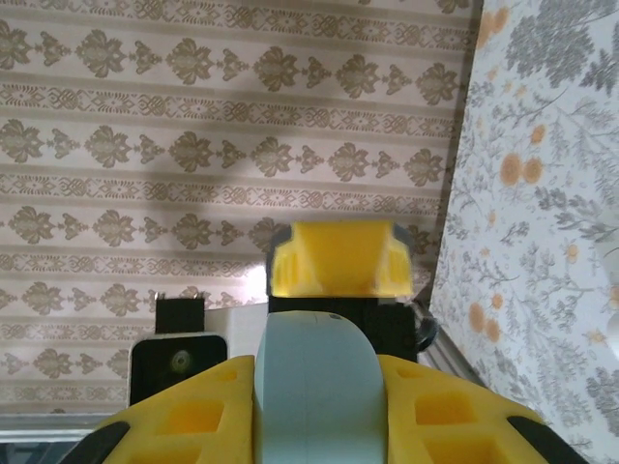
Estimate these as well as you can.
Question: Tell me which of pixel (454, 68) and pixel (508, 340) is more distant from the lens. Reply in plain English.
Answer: Pixel (454, 68) is farther.

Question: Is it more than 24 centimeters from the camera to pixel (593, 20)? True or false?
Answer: true

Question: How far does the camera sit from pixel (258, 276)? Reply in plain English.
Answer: Around 71.5 centimeters.

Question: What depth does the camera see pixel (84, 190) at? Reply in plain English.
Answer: Estimated at 64.0 centimeters.

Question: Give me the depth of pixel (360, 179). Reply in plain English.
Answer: It's about 67.6 centimeters away.

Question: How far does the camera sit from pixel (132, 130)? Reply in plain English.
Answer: Depth: 61.9 centimeters.

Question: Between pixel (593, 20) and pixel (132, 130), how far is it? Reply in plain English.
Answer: roughly 61.9 centimeters

